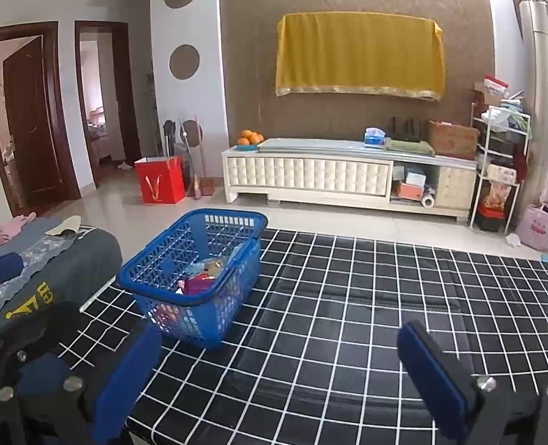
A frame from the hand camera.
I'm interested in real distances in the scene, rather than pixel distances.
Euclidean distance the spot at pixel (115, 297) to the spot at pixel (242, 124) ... 192.1 centimeters
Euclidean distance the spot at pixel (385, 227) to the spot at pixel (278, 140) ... 97.1 centimeters
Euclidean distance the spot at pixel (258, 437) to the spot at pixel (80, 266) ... 74.9 centimeters
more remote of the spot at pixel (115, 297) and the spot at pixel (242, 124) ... the spot at pixel (242, 124)
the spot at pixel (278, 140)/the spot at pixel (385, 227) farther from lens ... the spot at pixel (278, 140)
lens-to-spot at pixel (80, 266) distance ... 72.2 centimeters
